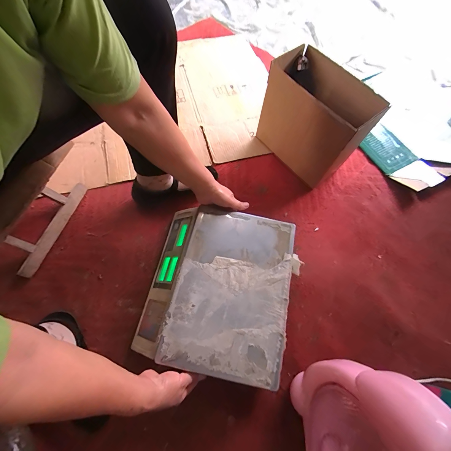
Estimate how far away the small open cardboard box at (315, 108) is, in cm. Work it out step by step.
Edges: (271, 61), (364, 138)
True size ~ 33.4 cm
Size in pixels = sqrt((364 - 271)**2 + (138 - 61)**2) = 121 px
Focal length ~ 230 px
Depth = focal length * true size / size in pixels = 230 * 33.4 / 121 = 63.5 cm
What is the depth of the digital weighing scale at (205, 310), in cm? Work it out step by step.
Edges: (237, 211), (200, 374)
True size ~ 36.9 cm
Size in pixels = sqrt((237 - 200)**2 + (374 - 211)**2) = 167 px
Depth = focal length * true size / size in pixels = 230 * 36.9 / 167 = 50.8 cm
